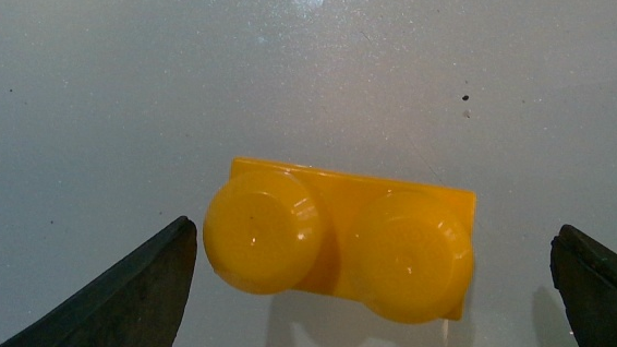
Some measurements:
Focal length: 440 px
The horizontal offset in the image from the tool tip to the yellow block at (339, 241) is 0.7 centimeters left.
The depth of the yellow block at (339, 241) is 10.0 centimeters.
